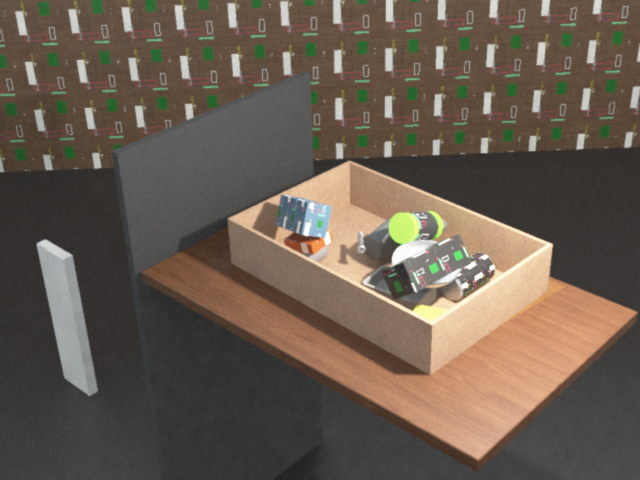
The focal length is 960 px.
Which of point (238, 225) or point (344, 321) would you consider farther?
point (238, 225)

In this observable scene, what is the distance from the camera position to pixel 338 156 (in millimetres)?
4852

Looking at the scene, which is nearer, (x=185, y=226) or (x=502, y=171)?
(x=185, y=226)

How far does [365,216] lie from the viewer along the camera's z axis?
2.42 m

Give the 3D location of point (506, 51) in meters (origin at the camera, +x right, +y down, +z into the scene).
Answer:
(0.889, -0.899, 4.597)

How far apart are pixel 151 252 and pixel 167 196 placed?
13.8 cm

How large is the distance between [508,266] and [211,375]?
87.4 centimetres

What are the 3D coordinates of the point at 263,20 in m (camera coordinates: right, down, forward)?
(-0.263, -1.020, 4.479)

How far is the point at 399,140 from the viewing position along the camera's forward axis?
15.806ft

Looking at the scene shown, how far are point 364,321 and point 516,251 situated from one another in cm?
40.4

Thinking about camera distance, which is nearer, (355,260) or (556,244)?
(355,260)

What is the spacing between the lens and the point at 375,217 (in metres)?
2.41

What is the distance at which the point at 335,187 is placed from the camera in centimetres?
241.2

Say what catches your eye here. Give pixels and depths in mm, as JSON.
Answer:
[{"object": "box", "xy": [426, 267], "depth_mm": 1920}]

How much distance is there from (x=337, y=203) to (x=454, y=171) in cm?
235.6

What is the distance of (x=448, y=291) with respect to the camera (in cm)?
208.2

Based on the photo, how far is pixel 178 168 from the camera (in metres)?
2.23

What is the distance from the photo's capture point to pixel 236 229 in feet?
7.16
